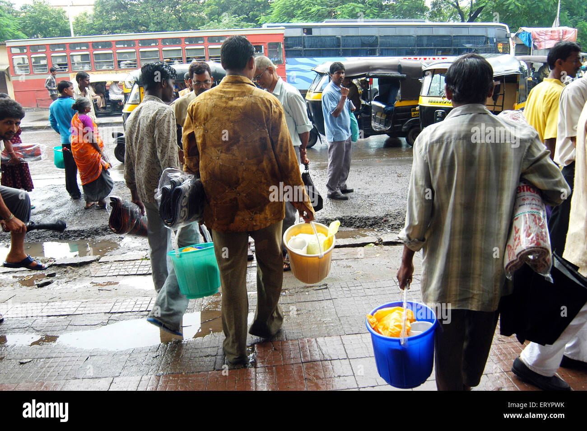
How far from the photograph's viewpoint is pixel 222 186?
2783mm

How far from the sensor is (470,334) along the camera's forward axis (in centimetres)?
219

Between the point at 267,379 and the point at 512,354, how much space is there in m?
1.64

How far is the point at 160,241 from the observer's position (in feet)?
11.9

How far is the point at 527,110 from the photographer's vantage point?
4.19 m

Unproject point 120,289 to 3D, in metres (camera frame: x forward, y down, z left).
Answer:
(4.51, 0.74, 1.75)

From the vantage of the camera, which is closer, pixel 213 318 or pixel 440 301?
pixel 440 301

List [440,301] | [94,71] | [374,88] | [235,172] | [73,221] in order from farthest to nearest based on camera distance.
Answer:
[94,71] > [374,88] > [73,221] > [235,172] > [440,301]

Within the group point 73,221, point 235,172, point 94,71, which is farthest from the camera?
point 94,71

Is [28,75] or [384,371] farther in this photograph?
[28,75]

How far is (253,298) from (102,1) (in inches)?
1557

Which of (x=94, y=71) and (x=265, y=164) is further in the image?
(x=94, y=71)

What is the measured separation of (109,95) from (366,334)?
22259mm

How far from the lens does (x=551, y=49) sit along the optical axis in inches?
163

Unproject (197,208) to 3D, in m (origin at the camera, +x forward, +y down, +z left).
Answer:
(2.82, -0.04, 0.61)

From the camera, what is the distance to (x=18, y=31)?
3334cm

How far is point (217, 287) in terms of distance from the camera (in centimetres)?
344

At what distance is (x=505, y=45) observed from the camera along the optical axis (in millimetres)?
22016

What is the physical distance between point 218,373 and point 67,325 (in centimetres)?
163

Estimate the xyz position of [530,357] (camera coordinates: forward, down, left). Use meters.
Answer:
(2.64, 0.84, -1.40)

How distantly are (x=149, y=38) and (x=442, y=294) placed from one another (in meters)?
21.8

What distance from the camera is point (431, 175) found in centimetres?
207
